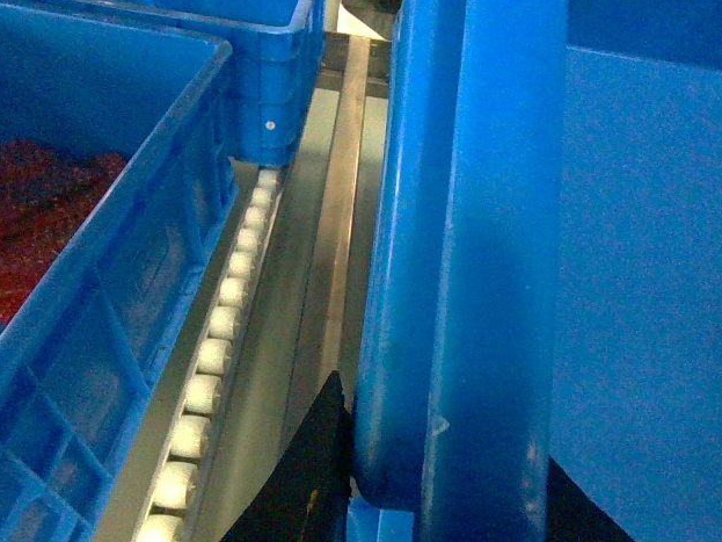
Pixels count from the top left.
**Question:** Depth reading at the point at <22, 515>?
a. 12.8 cm b. 22.5 cm c. 70.1 cm d. 39.7 cm
**Answer:** b.

**Question:** the point at <66, 334> or the point at <599, 62> nearer to camera
a. the point at <66, 334> b. the point at <599, 62>
**Answer:** a.

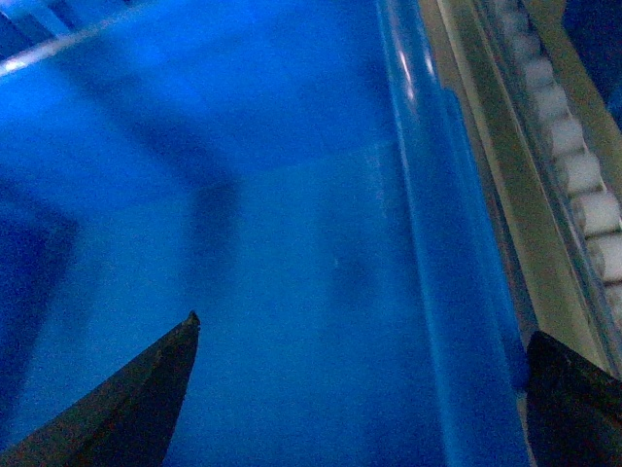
**Question:** Depth reading at the point at <132, 161>?
a. 58.0 cm b. 16.3 cm c. 109.5 cm d. 30.7 cm
**Answer:** d.

**Question:** the point at <594, 422> or the point at <462, 218> nearer to camera
a. the point at <462, 218> b. the point at <594, 422>
**Answer:** b.

